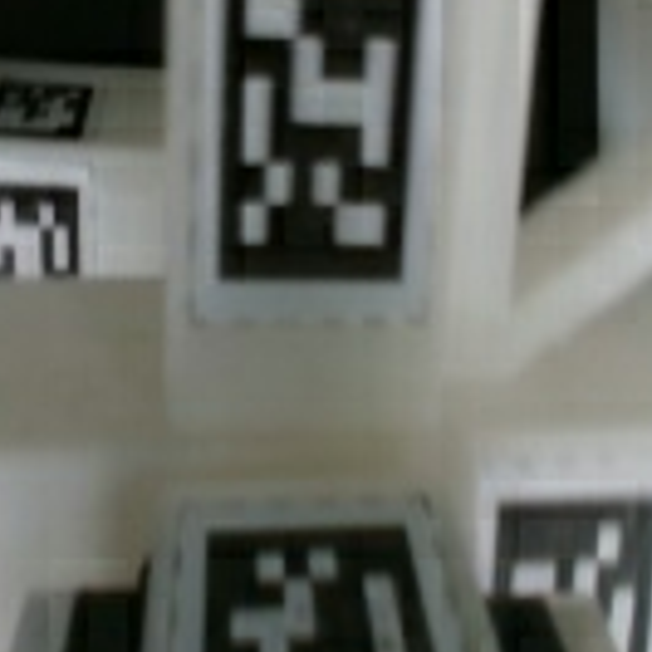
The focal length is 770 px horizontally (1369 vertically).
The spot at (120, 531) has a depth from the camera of 3.4 inches.
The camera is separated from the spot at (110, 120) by 6.2 inches.
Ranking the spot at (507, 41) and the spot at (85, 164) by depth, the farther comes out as the spot at (85, 164).
